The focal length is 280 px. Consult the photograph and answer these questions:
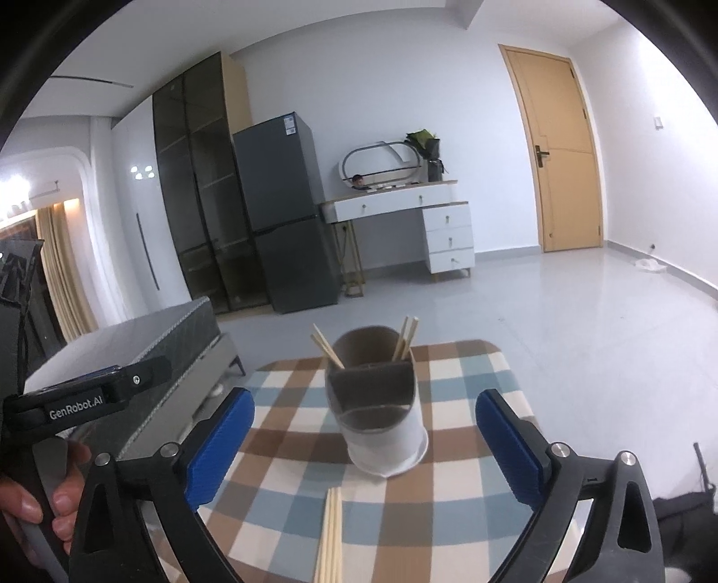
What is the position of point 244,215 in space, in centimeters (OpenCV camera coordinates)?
(-88.2, -69.5, 177.0)

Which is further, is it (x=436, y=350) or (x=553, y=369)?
(x=553, y=369)

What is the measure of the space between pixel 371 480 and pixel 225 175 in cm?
207.9

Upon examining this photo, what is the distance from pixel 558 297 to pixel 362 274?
1.555 metres

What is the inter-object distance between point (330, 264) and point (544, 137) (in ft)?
7.431

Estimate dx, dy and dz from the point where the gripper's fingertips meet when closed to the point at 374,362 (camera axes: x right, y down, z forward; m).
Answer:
(0.008, 0.030, 0.227)

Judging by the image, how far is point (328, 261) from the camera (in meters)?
1.822

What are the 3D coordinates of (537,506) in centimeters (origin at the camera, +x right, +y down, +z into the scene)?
(5.0, 5.7, 5.4)

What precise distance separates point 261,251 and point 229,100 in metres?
1.282

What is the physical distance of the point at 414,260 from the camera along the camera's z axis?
2.335 meters

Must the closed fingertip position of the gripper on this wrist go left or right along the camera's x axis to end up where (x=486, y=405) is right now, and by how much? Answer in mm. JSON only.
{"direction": "right", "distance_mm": 47}

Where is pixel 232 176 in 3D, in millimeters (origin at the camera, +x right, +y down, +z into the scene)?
(-970, -978, 1653)

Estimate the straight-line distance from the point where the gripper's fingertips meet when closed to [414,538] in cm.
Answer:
24.9

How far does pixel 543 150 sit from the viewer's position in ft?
5.968

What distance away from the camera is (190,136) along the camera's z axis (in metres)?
1.506

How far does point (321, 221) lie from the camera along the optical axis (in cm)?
180.2

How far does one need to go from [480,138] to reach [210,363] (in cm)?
246.8

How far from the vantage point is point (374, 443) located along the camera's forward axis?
288 mm

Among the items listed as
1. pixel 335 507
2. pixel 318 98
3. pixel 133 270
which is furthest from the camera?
pixel 133 270

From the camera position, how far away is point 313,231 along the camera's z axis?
173.5 cm

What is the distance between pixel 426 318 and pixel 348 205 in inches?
34.32

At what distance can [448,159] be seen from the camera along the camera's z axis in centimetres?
194.8

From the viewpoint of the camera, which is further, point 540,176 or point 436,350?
point 540,176

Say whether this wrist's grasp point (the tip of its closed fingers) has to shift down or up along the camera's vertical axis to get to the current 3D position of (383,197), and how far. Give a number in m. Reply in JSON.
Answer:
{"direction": "up", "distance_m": 0.772}

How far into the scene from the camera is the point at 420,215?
5.972 ft

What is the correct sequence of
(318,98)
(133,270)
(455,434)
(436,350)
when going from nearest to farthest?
1. (455,434)
2. (436,350)
3. (318,98)
4. (133,270)

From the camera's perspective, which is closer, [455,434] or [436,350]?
[455,434]
